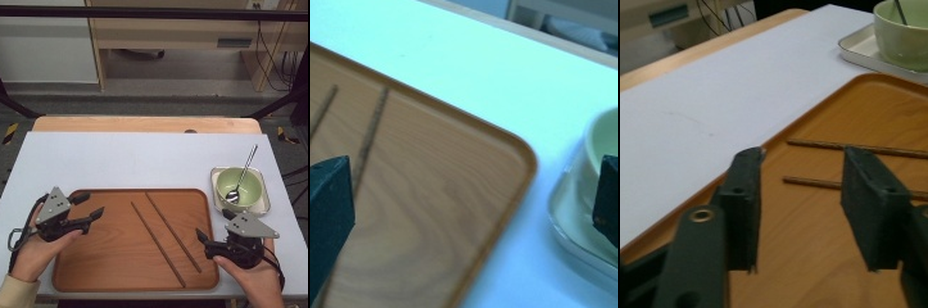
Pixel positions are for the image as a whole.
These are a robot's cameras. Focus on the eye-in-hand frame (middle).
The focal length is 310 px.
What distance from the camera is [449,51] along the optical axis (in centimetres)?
38.5

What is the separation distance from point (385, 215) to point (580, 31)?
188.9cm

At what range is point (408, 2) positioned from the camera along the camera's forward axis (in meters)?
0.494

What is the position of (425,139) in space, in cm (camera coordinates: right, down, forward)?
(-3.3, -1.3, 25.9)

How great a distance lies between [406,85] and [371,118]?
0.051m

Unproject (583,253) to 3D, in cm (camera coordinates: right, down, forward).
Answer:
(7.2, 6.1, 19.1)

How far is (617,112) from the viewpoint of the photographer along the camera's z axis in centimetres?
21.4

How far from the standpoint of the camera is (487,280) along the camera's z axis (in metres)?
0.183

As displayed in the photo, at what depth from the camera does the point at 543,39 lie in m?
0.503

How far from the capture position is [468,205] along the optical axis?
21.6cm

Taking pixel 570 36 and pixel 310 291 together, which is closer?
pixel 310 291

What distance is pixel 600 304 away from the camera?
0.182 meters

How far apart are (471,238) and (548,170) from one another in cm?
9.6

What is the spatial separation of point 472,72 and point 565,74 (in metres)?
0.115

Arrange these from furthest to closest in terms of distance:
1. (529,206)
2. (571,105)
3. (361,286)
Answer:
1. (571,105)
2. (529,206)
3. (361,286)

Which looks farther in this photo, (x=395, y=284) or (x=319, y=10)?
(x=319, y=10)

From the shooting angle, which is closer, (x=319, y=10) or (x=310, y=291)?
(x=310, y=291)

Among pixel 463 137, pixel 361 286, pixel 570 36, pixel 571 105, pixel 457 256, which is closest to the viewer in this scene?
pixel 361 286

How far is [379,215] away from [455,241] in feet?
0.170

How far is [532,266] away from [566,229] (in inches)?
1.36

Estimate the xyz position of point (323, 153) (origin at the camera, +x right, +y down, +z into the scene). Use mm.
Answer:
(-109, -1, 231)

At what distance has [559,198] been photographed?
21.7 cm

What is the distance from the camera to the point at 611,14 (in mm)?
1278
